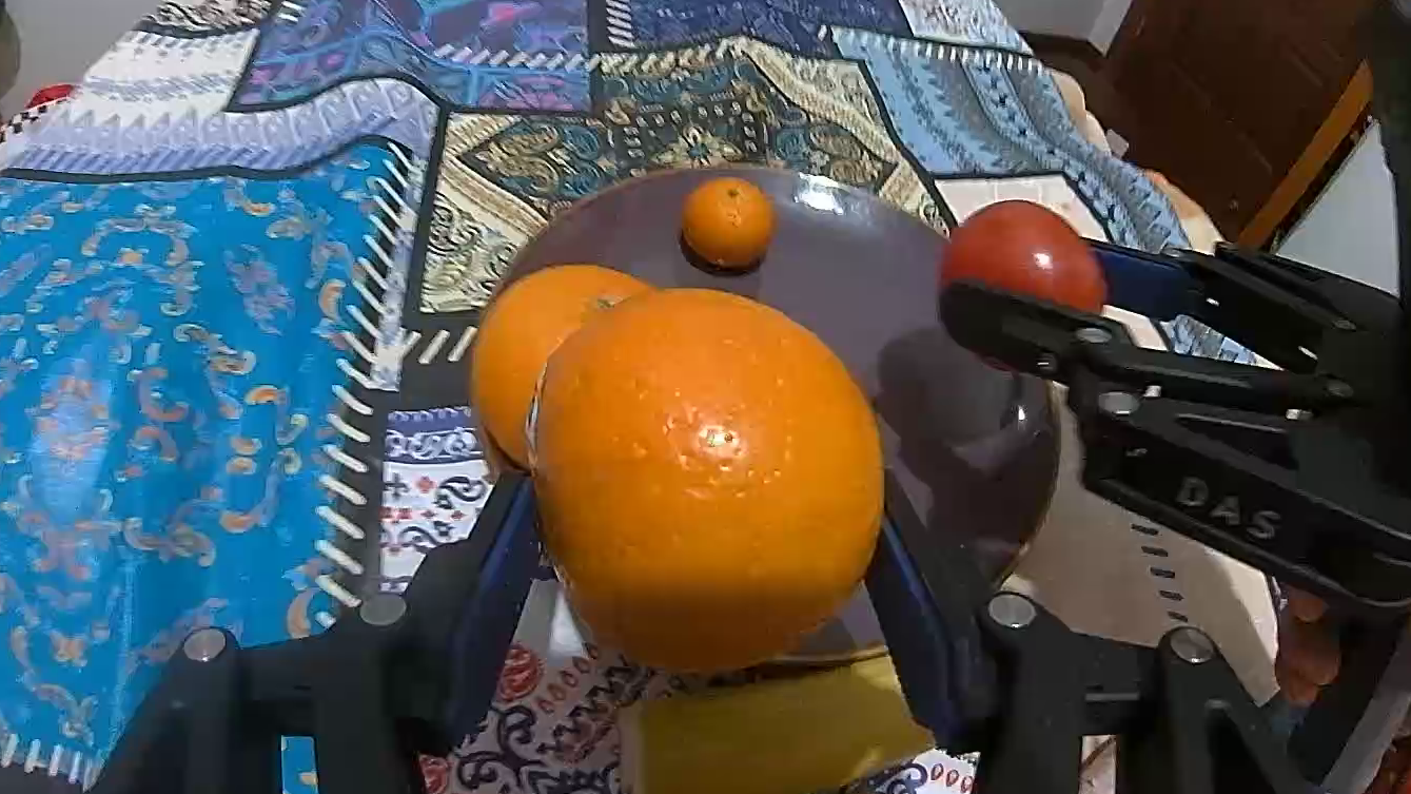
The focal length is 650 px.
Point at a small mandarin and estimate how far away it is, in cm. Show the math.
Location: (727, 220)
Edges: (725, 272), (731, 177)
Size in pixels = √((731 − 725)² + (272 − 177)²) = 95 px
Real size ≈ 3.5 cm
Depth = focal length × real size ÷ size in pixels = 650 × 3.5 ÷ 95 = 23.9 cm
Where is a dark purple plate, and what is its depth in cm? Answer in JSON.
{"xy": [846, 281], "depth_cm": 24.9}
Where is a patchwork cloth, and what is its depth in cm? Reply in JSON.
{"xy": [171, 312], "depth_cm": 17.2}
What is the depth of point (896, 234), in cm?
25.8
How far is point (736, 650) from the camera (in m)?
0.090
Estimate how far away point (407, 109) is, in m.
0.253
